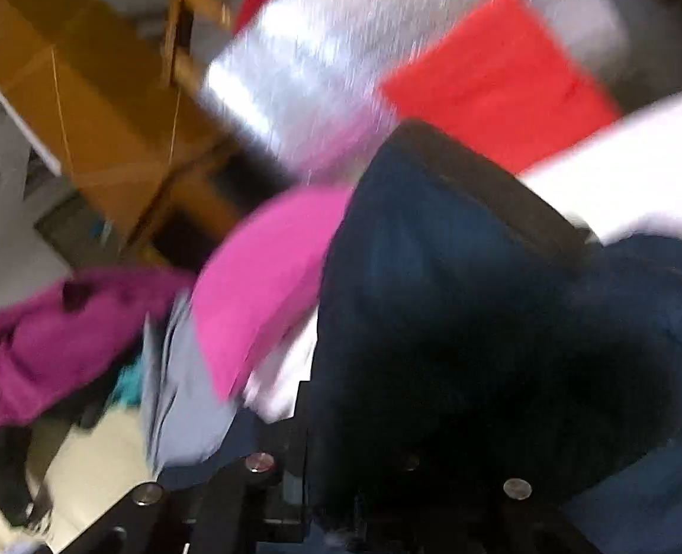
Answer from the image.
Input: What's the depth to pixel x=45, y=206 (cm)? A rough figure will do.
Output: 350 centimeters
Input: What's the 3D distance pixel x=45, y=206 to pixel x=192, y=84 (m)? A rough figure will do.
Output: 4.18 meters
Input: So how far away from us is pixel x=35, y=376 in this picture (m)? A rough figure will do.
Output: 0.57 meters
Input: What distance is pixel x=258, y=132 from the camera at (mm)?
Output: 957 millimeters
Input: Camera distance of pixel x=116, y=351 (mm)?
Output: 705 millimeters
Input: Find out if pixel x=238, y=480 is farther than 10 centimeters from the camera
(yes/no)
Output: no
